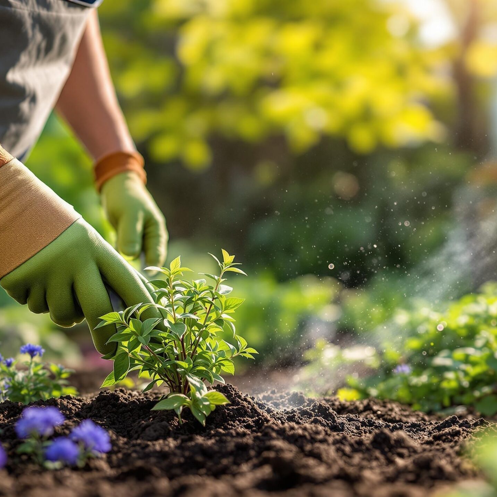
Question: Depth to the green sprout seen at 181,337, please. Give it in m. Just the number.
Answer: 0.729

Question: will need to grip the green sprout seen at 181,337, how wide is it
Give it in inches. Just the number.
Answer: 5.3

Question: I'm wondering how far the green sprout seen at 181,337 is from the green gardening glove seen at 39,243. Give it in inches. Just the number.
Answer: 6.2

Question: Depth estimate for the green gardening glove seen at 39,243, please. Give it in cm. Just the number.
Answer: 74.4

